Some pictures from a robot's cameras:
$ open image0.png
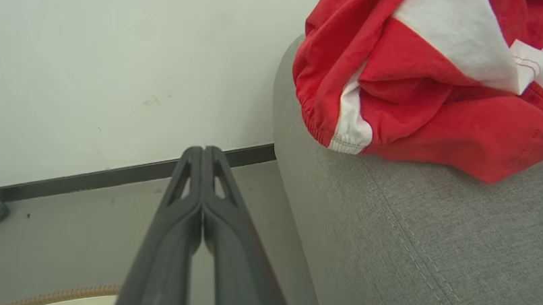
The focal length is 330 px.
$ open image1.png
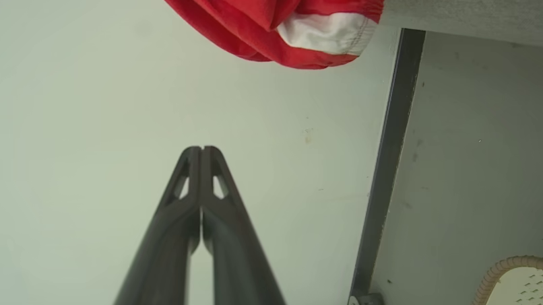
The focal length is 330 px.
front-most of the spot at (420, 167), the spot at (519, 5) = the spot at (519, 5)
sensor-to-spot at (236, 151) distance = 642 millimetres
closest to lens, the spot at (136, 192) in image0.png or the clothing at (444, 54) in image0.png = the clothing at (444, 54) in image0.png
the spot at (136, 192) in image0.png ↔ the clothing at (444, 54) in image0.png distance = 693 millimetres
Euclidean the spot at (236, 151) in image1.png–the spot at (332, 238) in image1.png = 342 millimetres
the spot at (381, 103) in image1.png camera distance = 691 millimetres
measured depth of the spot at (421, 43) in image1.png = 653 millimetres
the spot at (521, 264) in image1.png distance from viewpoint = 381 millimetres
